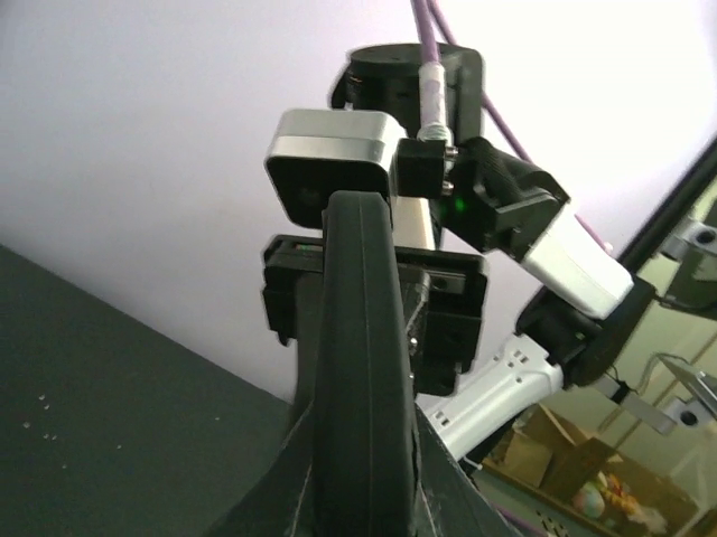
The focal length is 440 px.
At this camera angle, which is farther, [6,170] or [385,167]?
[6,170]

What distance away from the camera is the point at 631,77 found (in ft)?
2.110

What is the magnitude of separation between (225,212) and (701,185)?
0.733m

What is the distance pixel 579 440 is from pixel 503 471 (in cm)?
53.6

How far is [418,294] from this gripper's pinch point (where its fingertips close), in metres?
0.085

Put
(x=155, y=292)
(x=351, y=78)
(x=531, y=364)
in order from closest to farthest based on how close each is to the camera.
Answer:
(x=351, y=78), (x=531, y=364), (x=155, y=292)

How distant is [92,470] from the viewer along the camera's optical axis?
16.43 inches

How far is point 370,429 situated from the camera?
6.5 cm

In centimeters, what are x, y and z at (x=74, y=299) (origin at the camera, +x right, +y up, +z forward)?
(-40.7, -3.9, 62.0)

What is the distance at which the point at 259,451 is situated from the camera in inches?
22.60

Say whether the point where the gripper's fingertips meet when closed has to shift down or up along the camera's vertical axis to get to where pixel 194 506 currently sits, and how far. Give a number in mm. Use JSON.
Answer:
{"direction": "down", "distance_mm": 209}

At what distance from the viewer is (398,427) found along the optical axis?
6.6cm

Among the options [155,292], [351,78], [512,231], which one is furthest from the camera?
[155,292]

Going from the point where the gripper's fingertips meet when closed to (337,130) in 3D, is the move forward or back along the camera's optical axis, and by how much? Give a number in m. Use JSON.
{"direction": "forward", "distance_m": 0.049}

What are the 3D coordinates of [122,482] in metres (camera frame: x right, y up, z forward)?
(-0.232, -0.206, 0.425)

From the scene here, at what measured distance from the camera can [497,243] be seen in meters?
0.283

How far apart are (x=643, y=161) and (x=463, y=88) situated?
0.590 metres

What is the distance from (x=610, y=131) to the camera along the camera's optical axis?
2.179 feet

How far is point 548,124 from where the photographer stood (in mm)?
658

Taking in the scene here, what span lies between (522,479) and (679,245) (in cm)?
266.7

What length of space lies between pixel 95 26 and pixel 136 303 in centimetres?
41.7

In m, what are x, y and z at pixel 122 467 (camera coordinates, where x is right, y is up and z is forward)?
(-0.240, -0.197, 0.439)

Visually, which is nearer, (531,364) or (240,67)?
(531,364)

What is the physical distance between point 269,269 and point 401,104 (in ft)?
0.348

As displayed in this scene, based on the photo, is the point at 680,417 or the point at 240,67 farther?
the point at 680,417

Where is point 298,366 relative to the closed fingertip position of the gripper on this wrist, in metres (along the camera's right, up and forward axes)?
(-0.023, -0.002, 0.066)

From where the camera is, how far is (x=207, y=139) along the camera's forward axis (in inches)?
26.18
